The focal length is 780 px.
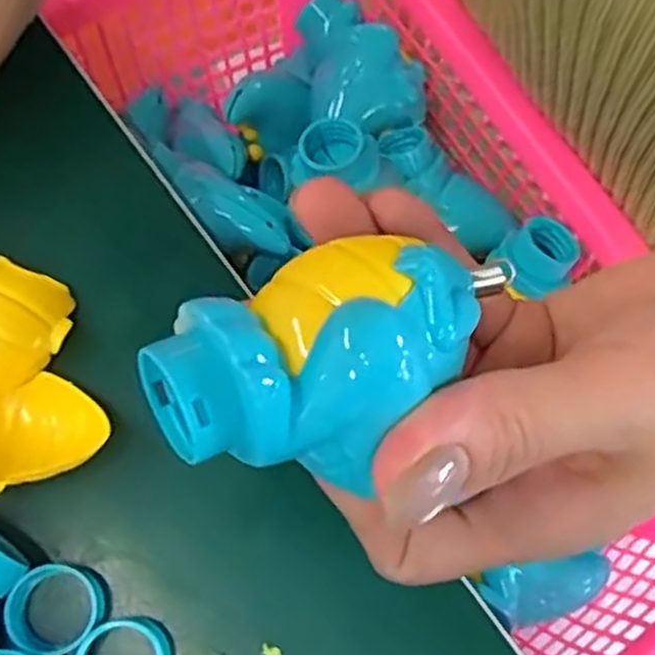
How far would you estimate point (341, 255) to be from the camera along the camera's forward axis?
15.5 centimetres

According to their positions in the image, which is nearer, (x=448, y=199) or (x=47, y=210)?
(x=47, y=210)

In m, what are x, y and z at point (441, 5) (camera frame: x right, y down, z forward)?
(0.049, -0.134, 0.338)

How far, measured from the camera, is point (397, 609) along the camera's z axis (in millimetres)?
260

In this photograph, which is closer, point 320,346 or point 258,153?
point 320,346

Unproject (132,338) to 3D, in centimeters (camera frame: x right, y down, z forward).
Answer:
(-6.5, 0.4, 26.8)

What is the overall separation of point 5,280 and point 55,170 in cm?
4.4

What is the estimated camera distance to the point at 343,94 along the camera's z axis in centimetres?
34.8

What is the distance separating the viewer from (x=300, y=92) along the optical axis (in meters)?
0.359

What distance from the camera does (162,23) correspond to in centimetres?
36.1

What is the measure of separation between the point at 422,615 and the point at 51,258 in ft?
0.569

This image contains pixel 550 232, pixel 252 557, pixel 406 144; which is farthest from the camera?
pixel 406 144

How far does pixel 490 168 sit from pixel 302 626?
0.707 ft

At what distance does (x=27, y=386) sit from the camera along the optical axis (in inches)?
9.55

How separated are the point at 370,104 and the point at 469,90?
0.142 ft

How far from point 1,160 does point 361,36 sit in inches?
6.29

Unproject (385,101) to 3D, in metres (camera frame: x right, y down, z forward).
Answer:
(0.026, -0.099, 0.352)

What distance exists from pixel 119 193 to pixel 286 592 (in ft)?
0.481

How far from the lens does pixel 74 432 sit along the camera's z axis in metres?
0.239

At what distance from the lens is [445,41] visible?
34.0 centimetres

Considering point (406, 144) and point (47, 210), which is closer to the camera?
point (47, 210)

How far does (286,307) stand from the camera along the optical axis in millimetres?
153

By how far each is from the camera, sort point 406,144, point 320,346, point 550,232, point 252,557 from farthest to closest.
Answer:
point 406,144 → point 550,232 → point 252,557 → point 320,346
